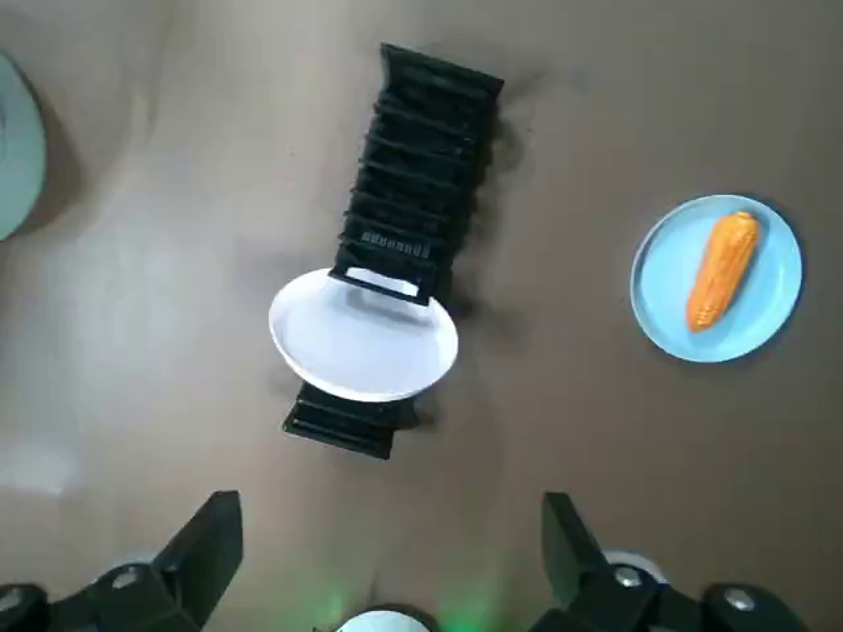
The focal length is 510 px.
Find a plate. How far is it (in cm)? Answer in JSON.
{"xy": [668, 257], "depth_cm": 56.5}
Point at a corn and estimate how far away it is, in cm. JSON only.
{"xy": [733, 240], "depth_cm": 52.3}
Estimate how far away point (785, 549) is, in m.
0.638
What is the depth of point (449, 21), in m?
0.527
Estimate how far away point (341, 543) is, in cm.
65.3
